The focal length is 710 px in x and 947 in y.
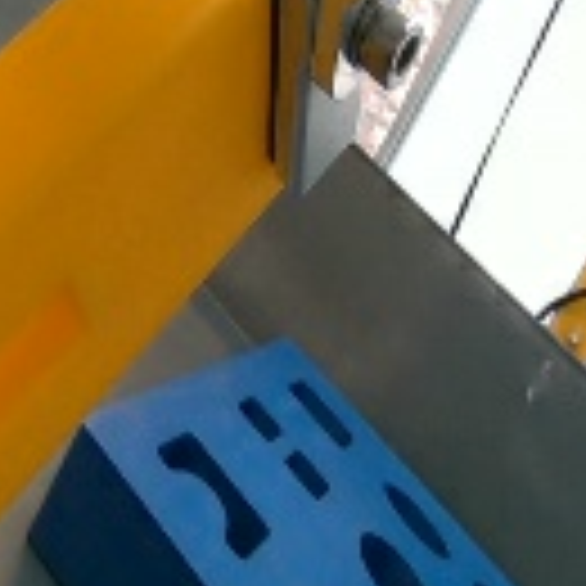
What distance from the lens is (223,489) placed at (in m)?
0.319

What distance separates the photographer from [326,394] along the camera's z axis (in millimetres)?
464

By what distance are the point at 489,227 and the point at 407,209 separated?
0.143 metres

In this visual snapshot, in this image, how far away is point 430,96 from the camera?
620mm

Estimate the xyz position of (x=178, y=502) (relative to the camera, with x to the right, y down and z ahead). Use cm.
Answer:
(-4.6, 6.2, 28.0)

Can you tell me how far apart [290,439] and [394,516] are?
6.9cm

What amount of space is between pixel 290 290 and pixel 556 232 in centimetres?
25.7

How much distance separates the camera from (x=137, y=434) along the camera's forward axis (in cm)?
29.3

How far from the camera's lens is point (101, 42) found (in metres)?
0.106

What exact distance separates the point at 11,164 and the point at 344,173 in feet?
1.612

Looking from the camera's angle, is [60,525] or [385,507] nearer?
[60,525]

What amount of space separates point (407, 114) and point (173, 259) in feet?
1.660

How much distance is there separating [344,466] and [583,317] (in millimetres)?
257

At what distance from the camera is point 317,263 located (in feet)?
1.888

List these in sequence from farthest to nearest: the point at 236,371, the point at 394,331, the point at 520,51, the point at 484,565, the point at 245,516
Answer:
the point at 520,51 → the point at 394,331 → the point at 484,565 → the point at 236,371 → the point at 245,516

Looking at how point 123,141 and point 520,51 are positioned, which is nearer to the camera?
point 123,141

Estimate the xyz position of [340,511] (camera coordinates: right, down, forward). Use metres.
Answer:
(0.023, 0.083, 0.366)

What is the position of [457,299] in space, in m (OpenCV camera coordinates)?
(0.123, 0.003, 0.545)

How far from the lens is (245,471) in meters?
0.332

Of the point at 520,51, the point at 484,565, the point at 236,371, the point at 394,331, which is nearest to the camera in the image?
the point at 236,371

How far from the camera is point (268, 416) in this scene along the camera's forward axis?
1.276 feet

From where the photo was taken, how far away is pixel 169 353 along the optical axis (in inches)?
18.77

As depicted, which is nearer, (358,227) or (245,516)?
(245,516)
